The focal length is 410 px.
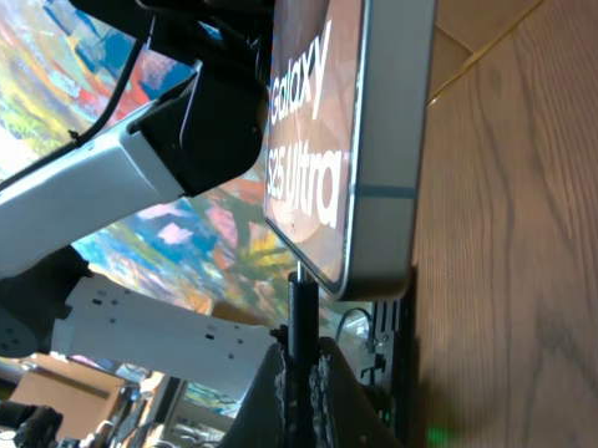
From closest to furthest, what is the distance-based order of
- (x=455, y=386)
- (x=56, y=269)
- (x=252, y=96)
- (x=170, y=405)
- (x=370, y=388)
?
(x=252, y=96) → (x=56, y=269) → (x=455, y=386) → (x=370, y=388) → (x=170, y=405)

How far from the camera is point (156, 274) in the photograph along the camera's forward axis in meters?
1.552

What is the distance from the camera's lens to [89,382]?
3.360 meters

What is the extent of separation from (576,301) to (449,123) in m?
0.391

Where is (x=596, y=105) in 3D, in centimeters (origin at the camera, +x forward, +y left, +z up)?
(41.0, -30.0, 12.0)

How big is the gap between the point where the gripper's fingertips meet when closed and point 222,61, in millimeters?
181

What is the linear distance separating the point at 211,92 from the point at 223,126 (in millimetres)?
19

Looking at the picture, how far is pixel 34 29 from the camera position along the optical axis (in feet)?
2.731

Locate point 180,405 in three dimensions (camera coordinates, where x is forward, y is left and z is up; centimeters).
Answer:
(136.3, 40.4, -61.6)

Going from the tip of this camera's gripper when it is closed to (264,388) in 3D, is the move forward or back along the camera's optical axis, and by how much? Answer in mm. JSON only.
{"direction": "back", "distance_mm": 23}

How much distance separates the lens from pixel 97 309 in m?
0.346

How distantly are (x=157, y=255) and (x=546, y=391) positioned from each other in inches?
52.14

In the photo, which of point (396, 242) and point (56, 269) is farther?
point (56, 269)

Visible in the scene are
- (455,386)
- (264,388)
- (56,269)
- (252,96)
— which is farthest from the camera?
(455,386)

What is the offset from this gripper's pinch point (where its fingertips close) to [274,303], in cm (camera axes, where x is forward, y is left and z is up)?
(139.0, 8.7, -25.6)

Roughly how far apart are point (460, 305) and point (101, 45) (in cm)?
83.3

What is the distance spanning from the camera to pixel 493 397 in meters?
0.361

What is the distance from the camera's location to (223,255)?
4.386ft

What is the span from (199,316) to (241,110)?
0.239 metres

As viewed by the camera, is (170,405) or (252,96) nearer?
(252,96)

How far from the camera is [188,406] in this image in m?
1.373

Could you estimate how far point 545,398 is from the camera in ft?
1.053

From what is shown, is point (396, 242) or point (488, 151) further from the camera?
point (488, 151)

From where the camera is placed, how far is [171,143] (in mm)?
234

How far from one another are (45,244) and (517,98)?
0.553 m

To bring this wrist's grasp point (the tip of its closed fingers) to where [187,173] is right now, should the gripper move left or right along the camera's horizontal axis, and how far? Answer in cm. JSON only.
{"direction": "left", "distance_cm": 6.5}

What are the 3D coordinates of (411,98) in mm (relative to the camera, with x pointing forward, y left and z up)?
(44, -12, 13)
